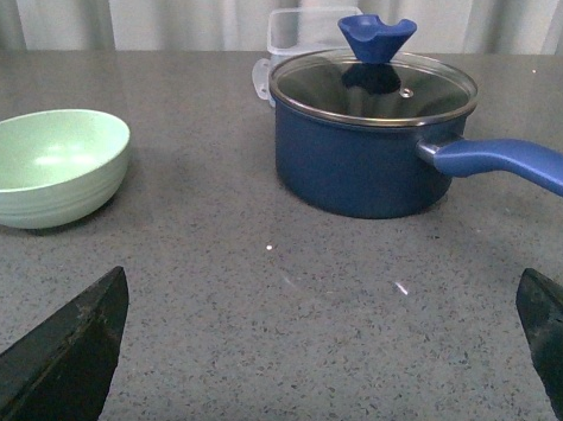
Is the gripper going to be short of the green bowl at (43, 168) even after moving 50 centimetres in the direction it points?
Nope.
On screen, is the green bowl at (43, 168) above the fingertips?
Yep.
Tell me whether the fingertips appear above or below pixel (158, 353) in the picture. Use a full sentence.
In the picture, the fingertips are above pixel (158, 353).
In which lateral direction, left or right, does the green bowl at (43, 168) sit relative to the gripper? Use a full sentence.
Relative to the gripper, the green bowl at (43, 168) is on the left.
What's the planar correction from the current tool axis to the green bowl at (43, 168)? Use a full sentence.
In the gripper frame, pointing the fingers straight at the green bowl at (43, 168) calls for a shift of 21.7 centimetres to the left and 13.8 centimetres down.
